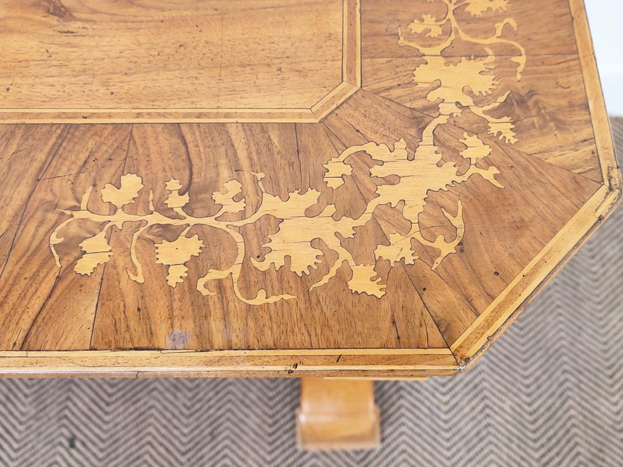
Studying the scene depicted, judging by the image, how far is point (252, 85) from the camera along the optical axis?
64 centimetres

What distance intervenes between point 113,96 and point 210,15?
0.15 meters

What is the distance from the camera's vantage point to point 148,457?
895mm

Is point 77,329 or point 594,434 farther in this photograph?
point 594,434

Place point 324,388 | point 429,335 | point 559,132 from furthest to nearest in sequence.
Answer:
point 324,388 → point 559,132 → point 429,335

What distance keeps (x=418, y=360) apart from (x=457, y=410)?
1.55ft

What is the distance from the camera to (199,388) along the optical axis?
945 mm

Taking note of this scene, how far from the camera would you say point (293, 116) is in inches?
24.7

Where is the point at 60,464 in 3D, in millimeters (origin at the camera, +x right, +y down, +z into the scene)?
(-377, 348, 889)

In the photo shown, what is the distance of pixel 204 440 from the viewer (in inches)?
35.7

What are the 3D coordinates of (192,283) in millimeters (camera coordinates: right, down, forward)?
(-109, 45, 540)

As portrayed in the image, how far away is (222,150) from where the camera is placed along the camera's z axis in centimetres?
61

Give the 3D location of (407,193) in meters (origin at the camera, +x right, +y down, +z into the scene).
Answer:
(0.09, -0.04, 0.58)

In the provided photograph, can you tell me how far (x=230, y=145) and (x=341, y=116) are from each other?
121 mm

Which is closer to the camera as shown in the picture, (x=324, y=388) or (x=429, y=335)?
(x=429, y=335)

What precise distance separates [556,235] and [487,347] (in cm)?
13

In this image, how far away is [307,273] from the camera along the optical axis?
54cm

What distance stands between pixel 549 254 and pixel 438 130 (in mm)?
169

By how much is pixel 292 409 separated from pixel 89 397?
0.32 m

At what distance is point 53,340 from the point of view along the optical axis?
0.51 metres

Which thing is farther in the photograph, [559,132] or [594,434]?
[594,434]

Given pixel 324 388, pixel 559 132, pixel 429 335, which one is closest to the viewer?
pixel 429 335

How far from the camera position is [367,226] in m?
0.57
